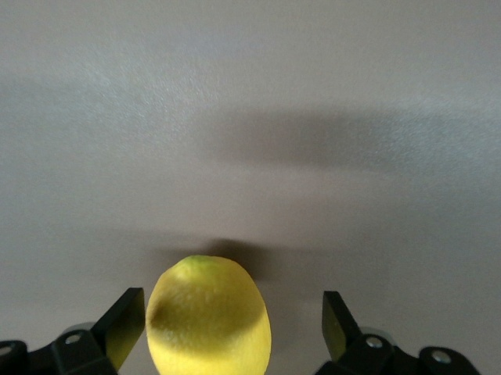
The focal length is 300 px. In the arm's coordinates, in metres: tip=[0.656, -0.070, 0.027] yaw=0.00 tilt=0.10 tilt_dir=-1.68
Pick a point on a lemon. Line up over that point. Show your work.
Lemon: pixel (207, 322)
Going straight down, the gripper lands at: (233, 305)
Error right in the picture ≈ -0.010 m
Error up in the picture ≈ 0.008 m (as if seen from straight overhead; perspective puts the point's pixel below the landing spot)
Picture right, in the arm's axes = (cos(yaw), sin(yaw)) = (cos(0.00), sin(0.00)) = (1.000, 0.000)
Picture up, in the arm's axes = (-sin(yaw), cos(yaw)) = (0.000, 1.000)
Move = error right · picture right + error up · picture up = -0.010 · (1.000, 0.000) + 0.008 · (0.000, 1.000) = (-0.010, 0.008) m
Goal = tip + move = (0.656, -0.070) + (-0.010, 0.008) = (0.646, -0.062) m
Distance to move = √((-0.010)² + 0.008²) = 0.013 m
Lined up already (within 0.02 m)? 0.013 < 0.02, so yes
